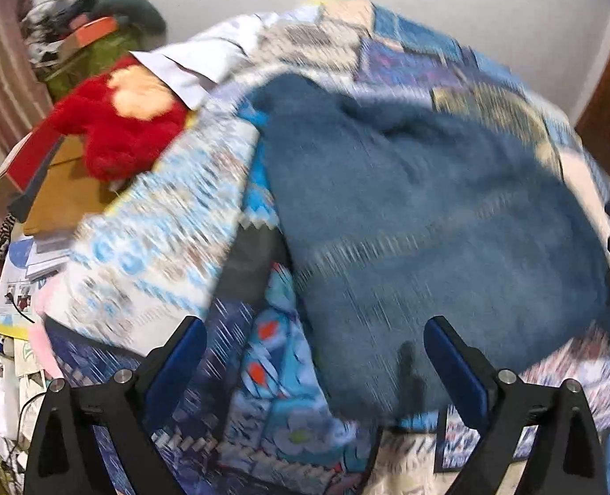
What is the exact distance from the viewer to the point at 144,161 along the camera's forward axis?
0.315 metres

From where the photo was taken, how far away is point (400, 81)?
0.372 meters

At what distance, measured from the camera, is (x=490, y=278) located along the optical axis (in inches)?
5.48

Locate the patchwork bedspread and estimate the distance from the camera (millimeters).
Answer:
[468, 74], 396 millimeters

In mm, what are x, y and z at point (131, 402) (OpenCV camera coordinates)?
(-50, 44, 57)

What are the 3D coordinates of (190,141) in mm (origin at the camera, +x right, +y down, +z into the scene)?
(-126, -115, 262)

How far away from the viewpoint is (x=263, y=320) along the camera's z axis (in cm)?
18.4

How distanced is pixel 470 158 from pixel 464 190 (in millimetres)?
42

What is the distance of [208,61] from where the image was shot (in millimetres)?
398

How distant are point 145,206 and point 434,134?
0.259 m

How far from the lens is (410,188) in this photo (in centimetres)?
18.8

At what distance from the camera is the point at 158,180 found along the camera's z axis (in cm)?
22.8

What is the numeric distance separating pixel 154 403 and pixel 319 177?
17.3 cm

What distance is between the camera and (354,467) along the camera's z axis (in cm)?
16.9

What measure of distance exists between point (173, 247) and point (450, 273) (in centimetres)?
17.8

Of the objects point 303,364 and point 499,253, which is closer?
point 499,253

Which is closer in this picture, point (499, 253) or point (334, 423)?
point (499, 253)

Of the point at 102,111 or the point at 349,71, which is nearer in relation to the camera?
the point at 102,111
